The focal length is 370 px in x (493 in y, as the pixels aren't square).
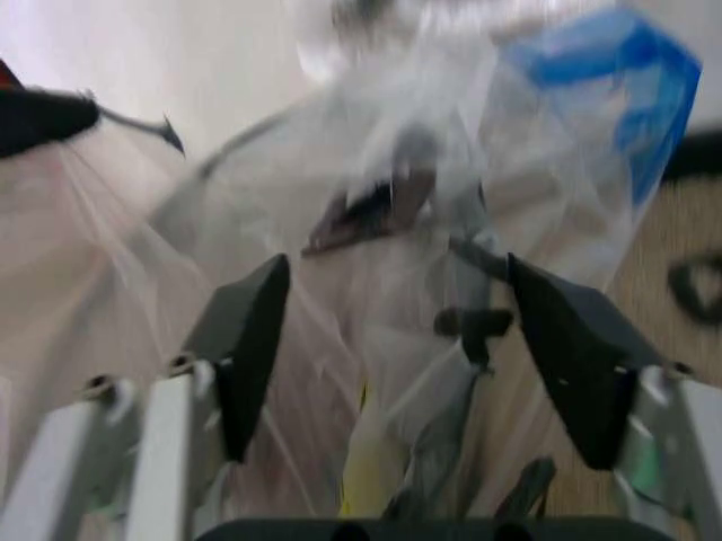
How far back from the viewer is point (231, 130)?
57.5cm

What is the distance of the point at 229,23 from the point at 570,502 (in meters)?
0.533

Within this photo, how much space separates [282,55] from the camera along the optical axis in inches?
18.41

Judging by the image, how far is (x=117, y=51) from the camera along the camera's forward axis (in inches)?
21.83

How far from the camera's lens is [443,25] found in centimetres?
33.4

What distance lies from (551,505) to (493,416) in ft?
0.235

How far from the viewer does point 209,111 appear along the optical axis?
1.858ft

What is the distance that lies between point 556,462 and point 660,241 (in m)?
0.213

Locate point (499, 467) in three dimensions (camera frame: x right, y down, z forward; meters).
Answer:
(0.128, 0.130, 0.328)

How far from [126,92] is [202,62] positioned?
183 mm

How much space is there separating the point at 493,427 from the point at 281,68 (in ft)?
1.342

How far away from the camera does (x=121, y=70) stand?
0.575 m

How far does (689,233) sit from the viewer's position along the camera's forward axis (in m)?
0.363

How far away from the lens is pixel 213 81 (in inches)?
20.84

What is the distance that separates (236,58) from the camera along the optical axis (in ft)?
1.615

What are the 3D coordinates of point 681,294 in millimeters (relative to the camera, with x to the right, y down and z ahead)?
(304, 14, 338)

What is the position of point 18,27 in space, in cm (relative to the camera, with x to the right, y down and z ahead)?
(-54.8, -30.1, 59.1)

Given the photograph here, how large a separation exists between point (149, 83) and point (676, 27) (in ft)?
2.182
